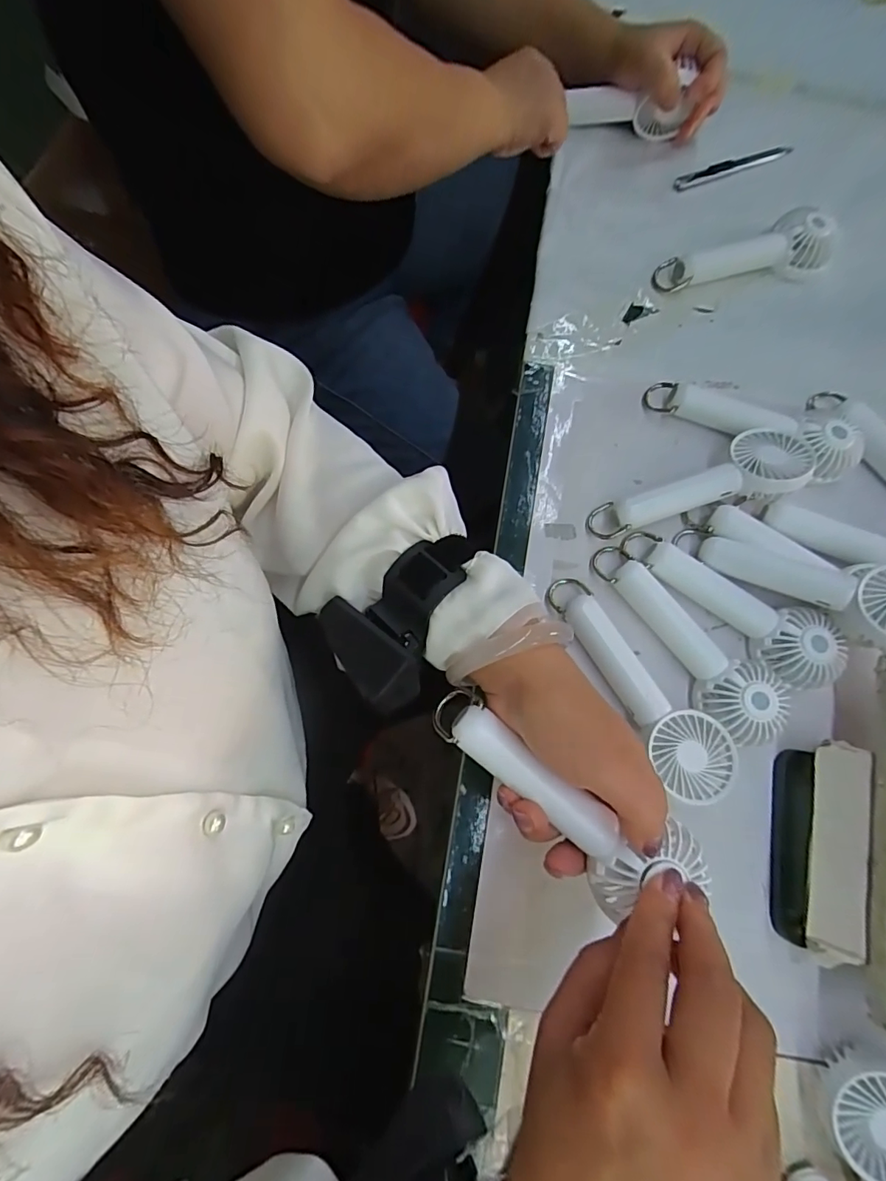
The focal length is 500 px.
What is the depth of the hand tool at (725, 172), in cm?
48.5
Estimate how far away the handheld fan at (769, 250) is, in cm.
43.9
